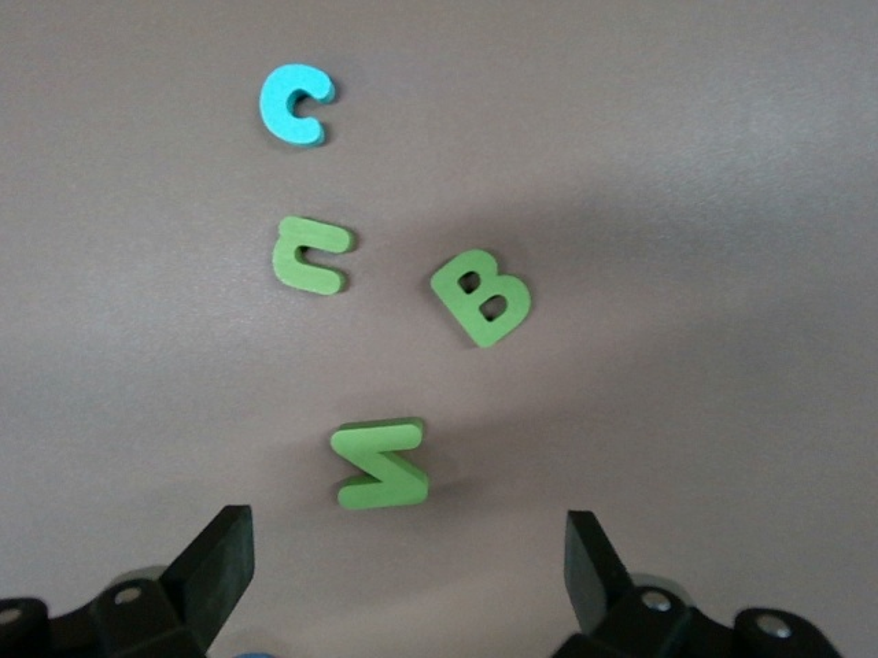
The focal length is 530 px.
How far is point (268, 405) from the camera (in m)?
0.191
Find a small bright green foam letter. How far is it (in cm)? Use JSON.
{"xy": [303, 233], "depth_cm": 17.6}
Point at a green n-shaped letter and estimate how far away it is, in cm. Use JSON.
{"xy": [394, 483], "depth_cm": 18.7}
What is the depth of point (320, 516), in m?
0.197
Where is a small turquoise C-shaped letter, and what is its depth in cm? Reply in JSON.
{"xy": [294, 81], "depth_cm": 17.0}
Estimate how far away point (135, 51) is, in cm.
17.6
